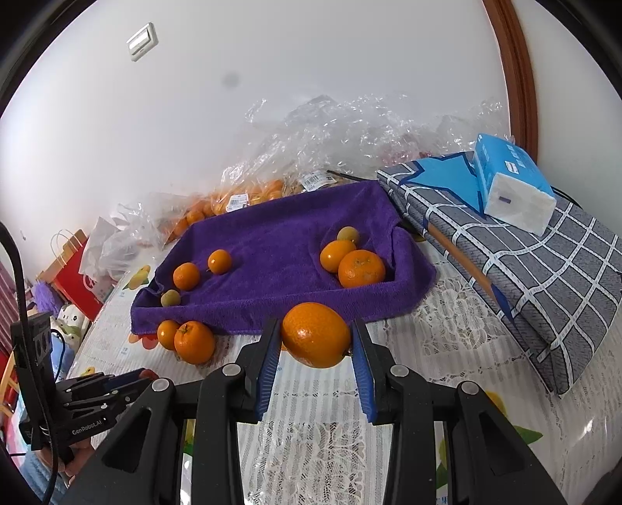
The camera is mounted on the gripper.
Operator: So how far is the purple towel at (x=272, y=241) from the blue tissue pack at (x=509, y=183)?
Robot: About 30.5cm
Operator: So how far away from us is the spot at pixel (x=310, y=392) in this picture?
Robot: About 16.4cm
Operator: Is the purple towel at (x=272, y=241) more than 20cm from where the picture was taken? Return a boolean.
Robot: True
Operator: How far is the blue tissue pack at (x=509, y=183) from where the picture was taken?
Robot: About 17.3cm
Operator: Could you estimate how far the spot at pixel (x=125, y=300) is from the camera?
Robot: About 34.4cm
